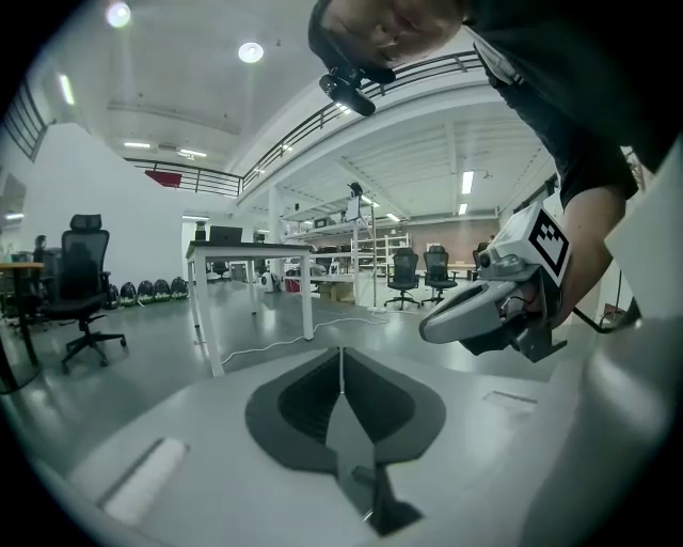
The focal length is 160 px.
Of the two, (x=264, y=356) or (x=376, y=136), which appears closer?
(x=264, y=356)

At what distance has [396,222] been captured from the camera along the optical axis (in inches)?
220.00

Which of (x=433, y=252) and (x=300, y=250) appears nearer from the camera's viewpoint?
(x=300, y=250)

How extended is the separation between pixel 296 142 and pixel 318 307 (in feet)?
11.73

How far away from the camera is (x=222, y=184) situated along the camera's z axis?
4.28 metres

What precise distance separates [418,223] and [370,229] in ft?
12.36

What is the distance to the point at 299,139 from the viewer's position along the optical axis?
294.3 centimetres

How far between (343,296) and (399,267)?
1467 mm

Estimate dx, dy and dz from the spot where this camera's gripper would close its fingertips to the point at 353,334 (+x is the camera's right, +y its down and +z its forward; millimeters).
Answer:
(113, 531, 1255)

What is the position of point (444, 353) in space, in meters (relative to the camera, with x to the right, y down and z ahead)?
(0.742, 0.598, 0.950)

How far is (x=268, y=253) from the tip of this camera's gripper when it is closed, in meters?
1.01

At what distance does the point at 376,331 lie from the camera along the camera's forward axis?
4.609 feet

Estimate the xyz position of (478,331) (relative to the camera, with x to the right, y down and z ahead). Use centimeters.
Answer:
(10.3, 4.7, 9.3)

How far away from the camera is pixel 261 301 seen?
98.58 inches

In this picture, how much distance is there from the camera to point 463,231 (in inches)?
184.04

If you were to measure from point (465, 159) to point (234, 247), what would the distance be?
3.92 metres

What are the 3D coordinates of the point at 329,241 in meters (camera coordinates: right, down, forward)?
(-0.225, -0.563, 3.269)

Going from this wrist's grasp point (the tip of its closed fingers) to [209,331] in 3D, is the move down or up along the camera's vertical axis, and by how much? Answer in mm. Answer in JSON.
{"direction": "down", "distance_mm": 278}

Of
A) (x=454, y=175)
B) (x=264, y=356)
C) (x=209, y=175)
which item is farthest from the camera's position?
(x=209, y=175)

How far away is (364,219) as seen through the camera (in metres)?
2.38

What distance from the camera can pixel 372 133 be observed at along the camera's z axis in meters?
1.80

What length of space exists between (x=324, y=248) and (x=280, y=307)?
123.6 centimetres

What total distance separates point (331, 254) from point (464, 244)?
4954mm

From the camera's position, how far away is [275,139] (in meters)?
3.69

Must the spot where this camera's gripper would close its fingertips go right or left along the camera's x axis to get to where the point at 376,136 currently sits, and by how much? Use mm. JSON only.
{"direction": "right", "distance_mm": 502}

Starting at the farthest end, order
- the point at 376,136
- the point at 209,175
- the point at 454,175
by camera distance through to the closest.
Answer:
1. the point at 209,175
2. the point at 454,175
3. the point at 376,136

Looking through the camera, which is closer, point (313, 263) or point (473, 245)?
point (313, 263)
